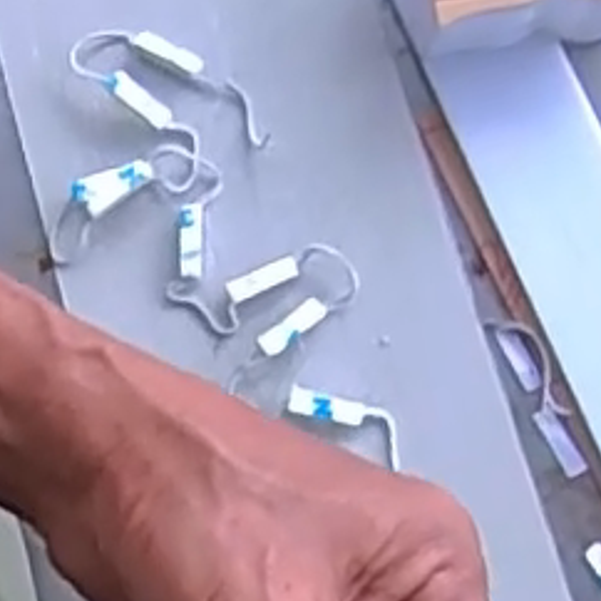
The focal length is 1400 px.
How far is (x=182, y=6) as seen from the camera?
1.662ft

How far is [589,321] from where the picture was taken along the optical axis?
49.0 centimetres

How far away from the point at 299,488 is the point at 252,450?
0.013 m

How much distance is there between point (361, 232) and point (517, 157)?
0.207ft

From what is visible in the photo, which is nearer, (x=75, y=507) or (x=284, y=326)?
(x=75, y=507)

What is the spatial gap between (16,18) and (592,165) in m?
0.218

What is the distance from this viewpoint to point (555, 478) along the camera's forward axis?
0.485 meters

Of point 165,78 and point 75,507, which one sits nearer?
point 75,507

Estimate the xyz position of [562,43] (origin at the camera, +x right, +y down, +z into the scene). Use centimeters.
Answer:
(9.6, -9.4, 50.5)

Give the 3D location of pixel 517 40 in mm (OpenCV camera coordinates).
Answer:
(79, -94, 502)

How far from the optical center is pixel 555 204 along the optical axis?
497 millimetres

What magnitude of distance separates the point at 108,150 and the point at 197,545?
23.0 centimetres

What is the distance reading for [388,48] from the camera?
1.671ft

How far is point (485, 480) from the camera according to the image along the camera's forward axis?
19.03 inches

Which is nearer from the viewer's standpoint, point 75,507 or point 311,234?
point 75,507

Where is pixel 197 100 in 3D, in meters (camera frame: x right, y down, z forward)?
(-0.037, -0.073, 0.503)

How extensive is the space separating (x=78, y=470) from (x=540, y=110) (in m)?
0.254

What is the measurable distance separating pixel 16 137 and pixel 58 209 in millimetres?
37

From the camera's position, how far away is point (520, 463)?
0.485 meters

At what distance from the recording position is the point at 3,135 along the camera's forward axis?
0.513 meters

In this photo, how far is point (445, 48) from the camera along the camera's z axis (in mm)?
498
